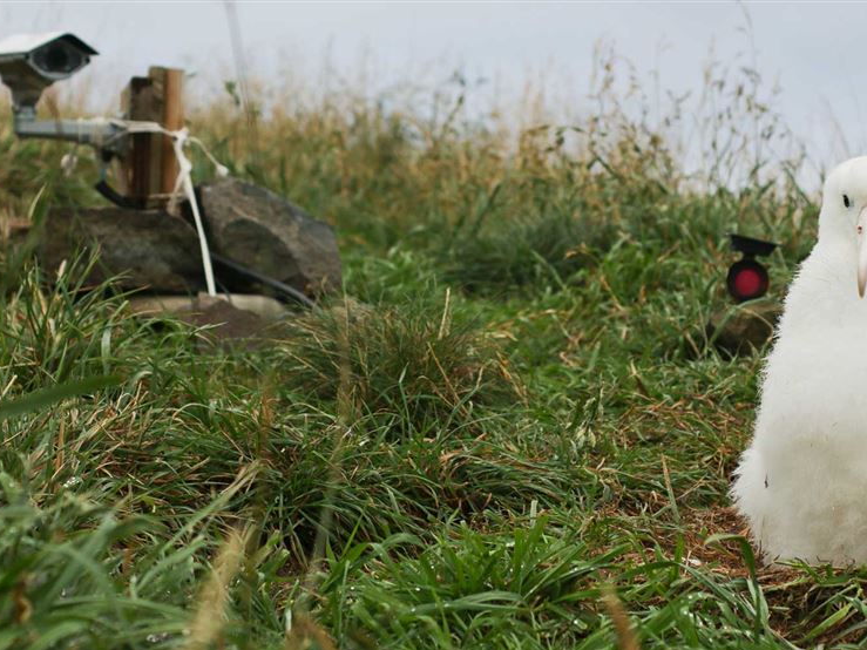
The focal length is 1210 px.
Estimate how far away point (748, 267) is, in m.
5.383
